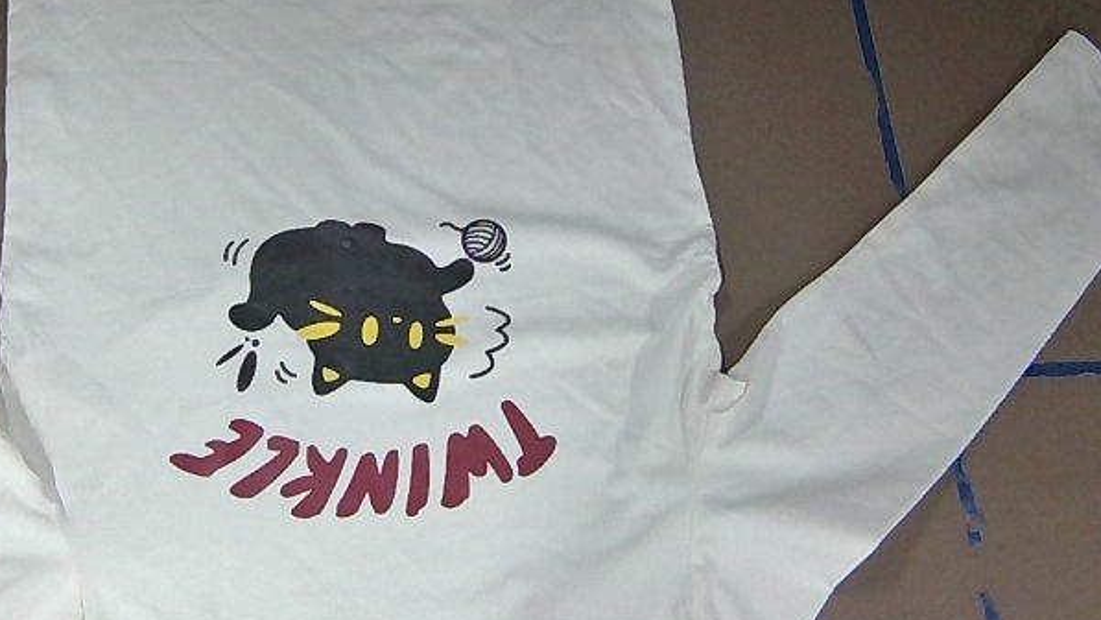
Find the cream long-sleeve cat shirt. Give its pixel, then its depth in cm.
(375, 469), 81.1 cm
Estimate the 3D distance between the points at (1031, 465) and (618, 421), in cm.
27.6
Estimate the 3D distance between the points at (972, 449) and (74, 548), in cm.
57.9
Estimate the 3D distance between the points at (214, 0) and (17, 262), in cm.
24.8
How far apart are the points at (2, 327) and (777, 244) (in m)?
0.530
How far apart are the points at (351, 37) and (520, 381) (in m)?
0.288
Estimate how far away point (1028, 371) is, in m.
0.859
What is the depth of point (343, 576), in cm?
78.3
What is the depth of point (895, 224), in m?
0.896
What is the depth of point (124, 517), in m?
0.783
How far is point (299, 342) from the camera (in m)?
0.843
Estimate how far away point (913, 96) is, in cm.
95.6
